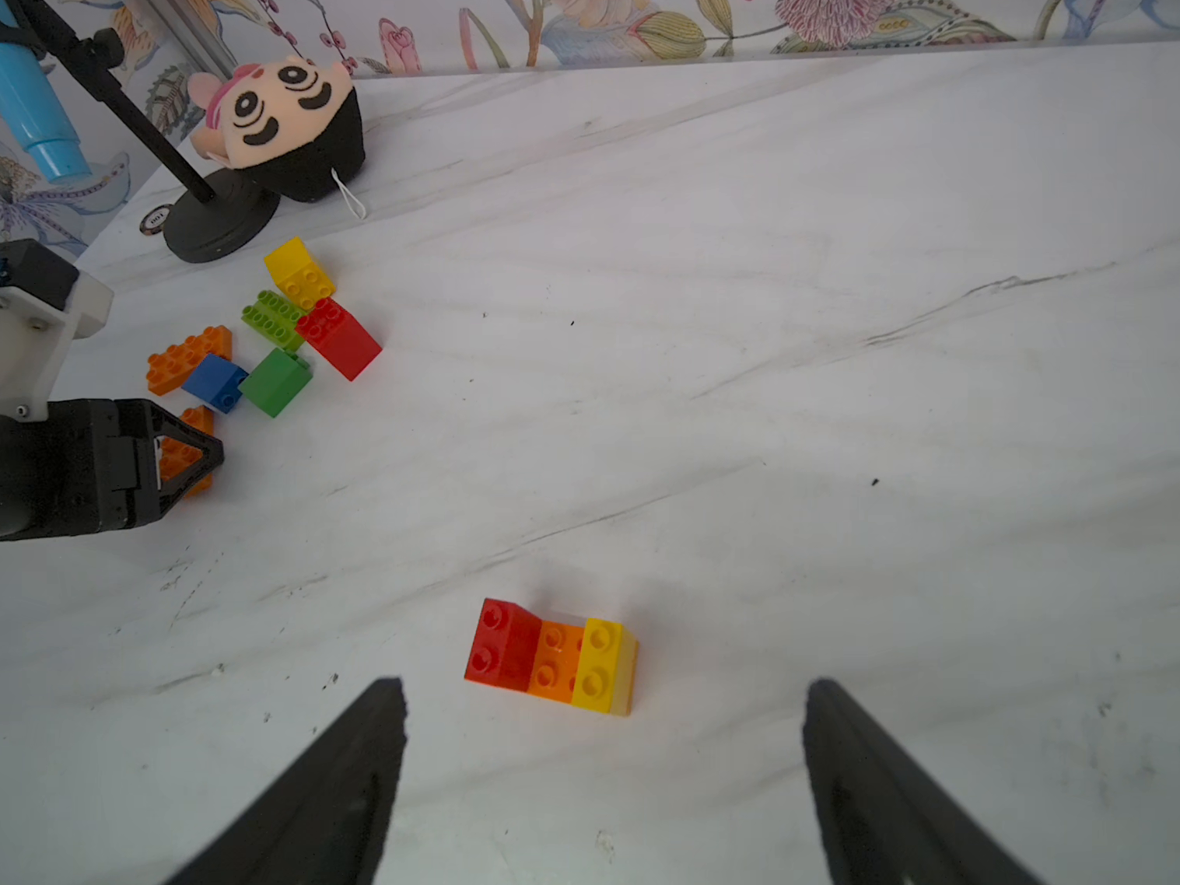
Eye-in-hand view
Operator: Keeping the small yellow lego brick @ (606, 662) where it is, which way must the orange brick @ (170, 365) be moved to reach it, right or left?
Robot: right
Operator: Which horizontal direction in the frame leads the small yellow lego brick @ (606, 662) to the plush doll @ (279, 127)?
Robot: left
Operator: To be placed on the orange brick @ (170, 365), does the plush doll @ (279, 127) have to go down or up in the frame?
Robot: down
